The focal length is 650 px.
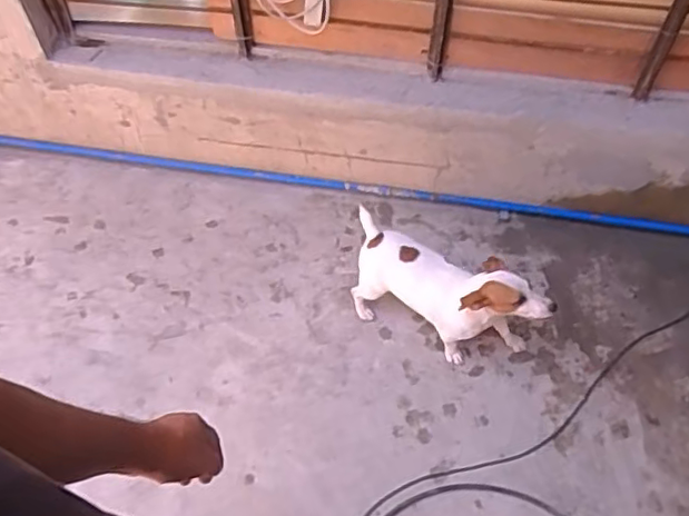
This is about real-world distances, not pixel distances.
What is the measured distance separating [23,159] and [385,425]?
1394mm

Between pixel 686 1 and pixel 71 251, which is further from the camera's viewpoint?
pixel 71 251

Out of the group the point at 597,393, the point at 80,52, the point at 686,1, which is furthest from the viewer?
the point at 80,52

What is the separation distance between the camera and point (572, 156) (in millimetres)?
1680

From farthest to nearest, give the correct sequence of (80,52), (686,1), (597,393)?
1. (80,52)
2. (597,393)
3. (686,1)

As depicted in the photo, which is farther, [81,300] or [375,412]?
[81,300]

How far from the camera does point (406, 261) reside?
1.576 m

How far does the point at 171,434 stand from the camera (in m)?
0.659

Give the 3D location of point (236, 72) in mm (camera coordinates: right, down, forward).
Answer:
(-296, -510, 1751)

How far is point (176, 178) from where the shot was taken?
1.999 metres

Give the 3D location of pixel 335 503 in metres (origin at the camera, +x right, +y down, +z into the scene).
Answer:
(-0.019, 0.538, 1.463)

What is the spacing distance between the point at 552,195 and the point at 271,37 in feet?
2.960

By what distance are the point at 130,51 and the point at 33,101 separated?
364 mm

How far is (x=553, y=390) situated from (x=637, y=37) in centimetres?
87.7

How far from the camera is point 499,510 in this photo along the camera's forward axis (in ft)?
4.776

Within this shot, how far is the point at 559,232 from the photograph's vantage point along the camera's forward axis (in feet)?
6.153

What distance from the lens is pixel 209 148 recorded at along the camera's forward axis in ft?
6.401

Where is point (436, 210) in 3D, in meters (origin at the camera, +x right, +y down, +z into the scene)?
(0.276, -0.142, 1.917)

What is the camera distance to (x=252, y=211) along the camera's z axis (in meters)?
1.926

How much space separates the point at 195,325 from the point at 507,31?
3.604ft

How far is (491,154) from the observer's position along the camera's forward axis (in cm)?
173.5

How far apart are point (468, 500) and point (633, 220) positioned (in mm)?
918

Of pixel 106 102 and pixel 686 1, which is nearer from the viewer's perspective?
pixel 686 1
